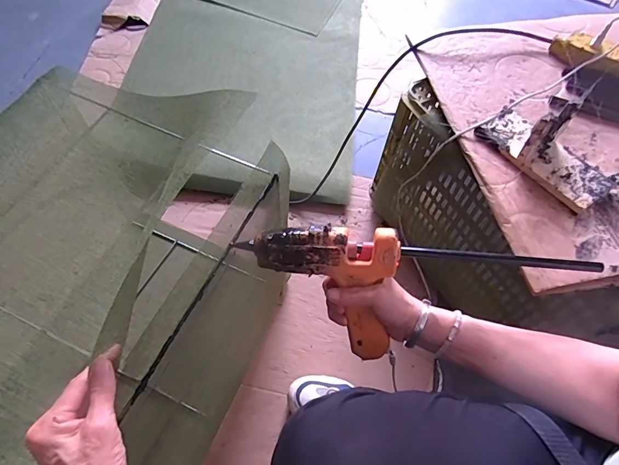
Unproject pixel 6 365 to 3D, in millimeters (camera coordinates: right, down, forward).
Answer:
(-294, 129, 386)

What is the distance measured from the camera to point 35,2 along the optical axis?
133.7cm

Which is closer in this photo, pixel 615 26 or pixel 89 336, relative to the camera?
pixel 89 336

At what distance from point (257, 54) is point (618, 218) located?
40.11 inches

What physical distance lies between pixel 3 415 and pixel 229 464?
0.429 meters

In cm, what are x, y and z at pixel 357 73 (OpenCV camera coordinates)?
(14.6, -48.4, 120.9)

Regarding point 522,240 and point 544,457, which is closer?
point 544,457

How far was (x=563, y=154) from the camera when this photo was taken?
0.609m

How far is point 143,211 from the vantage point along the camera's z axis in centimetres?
47.9

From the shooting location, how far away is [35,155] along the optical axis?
1.680 ft

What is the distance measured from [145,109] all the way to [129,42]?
89.1 cm

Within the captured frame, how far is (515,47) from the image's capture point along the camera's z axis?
75.6 centimetres

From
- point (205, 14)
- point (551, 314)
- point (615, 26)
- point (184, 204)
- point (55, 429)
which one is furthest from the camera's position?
point (205, 14)

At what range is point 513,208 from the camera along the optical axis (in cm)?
56.4

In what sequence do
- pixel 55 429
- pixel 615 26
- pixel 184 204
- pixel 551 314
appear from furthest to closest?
pixel 184 204 > pixel 615 26 > pixel 551 314 > pixel 55 429

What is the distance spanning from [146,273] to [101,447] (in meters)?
0.571

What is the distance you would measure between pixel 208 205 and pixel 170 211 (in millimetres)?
89

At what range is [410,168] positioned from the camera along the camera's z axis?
31.44 inches

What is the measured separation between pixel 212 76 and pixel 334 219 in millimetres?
549

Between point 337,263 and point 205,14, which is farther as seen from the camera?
point 205,14

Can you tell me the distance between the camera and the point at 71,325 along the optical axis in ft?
1.335

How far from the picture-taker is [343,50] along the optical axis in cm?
123.7

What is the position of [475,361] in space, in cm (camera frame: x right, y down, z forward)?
(17.9, 13.8, 42.8)
